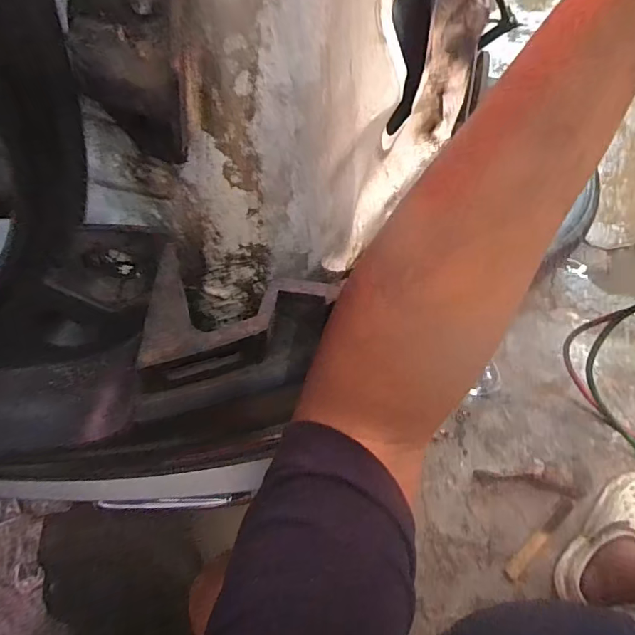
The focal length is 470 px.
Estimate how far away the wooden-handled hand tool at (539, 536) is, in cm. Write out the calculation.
Edge pixels: (570, 499), (506, 578)
Physical span parallel to the image plane ~ 19.8 cm
Span in the image = sqrt((570 - 506)**2 + (578 - 499)**2) = 102 px
Distance = focal length * physical span / span in the image = 470 * 19.8 / 102 = 91.2 cm
